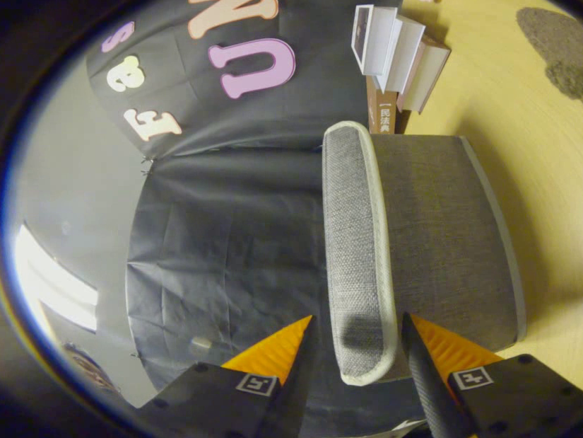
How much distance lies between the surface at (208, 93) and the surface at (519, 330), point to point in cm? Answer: 118.5
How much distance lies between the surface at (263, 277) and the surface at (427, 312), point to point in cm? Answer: 75.7
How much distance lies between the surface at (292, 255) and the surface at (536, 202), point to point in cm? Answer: 78.0
